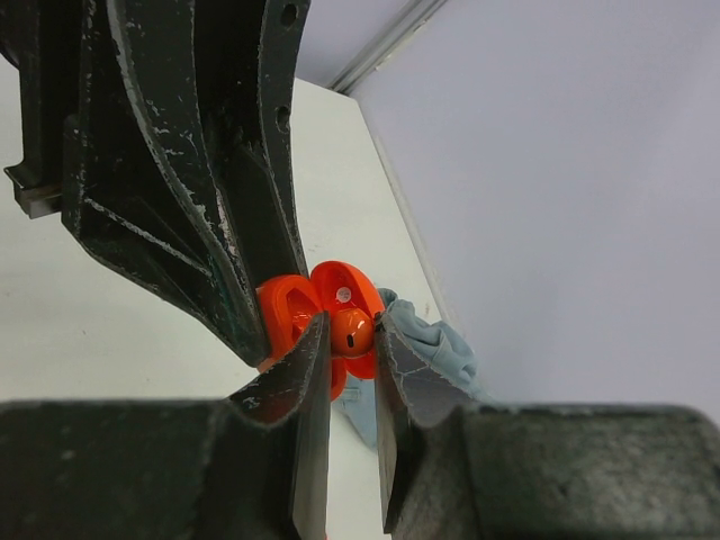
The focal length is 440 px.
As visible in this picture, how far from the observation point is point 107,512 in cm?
3.0

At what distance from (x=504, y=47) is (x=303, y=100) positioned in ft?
1.102

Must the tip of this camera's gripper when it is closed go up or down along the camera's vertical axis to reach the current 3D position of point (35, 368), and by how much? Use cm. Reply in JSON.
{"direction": "down", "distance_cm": 5.9}

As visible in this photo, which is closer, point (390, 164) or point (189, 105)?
point (189, 105)

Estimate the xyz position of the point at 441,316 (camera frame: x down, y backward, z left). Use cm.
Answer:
(7.9, -77.2, -14.3)

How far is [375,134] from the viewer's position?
2.825ft

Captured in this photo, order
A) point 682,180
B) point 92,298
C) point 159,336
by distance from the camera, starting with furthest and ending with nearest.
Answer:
point 682,180 → point 159,336 → point 92,298

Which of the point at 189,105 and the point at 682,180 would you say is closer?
the point at 189,105

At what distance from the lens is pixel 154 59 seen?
109 mm

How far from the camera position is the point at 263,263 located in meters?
0.171

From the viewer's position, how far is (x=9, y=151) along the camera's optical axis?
15.46 inches

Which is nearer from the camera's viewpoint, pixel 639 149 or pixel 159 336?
pixel 159 336

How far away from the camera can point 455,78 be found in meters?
0.742

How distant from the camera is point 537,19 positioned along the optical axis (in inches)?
25.41

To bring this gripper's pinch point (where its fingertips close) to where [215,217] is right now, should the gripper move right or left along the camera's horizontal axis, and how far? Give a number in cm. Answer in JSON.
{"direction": "left", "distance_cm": 4.2}

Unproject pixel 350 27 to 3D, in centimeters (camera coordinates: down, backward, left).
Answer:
(-42.9, -76.6, 1.7)

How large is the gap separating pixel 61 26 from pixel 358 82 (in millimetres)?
828

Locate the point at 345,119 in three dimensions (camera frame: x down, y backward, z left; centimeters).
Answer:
(-28.5, -82.2, 2.6)

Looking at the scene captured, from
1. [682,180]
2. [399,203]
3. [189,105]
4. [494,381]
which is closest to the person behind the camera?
[189,105]

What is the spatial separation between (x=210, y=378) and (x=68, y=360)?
125 mm

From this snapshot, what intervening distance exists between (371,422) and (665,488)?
0.510 m

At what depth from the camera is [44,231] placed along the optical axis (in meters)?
0.385

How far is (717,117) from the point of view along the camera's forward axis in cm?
51.4

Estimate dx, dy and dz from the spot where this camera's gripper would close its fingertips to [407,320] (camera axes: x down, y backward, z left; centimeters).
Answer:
(4.8, -43.5, -6.6)

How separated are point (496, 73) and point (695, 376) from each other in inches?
20.12

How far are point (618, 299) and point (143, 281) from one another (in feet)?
2.024

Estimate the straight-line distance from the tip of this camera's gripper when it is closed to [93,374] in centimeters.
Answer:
31.9
